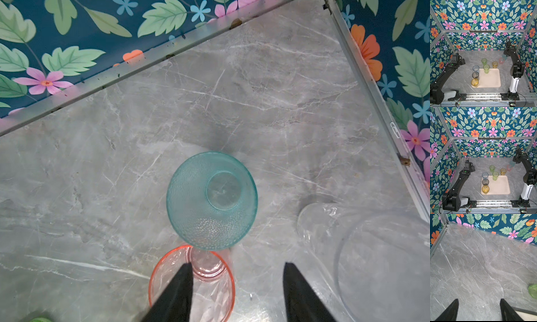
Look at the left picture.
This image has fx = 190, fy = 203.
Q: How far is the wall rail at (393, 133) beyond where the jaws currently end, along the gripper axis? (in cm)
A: 24.8 cm.
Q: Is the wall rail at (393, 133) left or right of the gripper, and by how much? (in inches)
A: Right: 10.7 in.
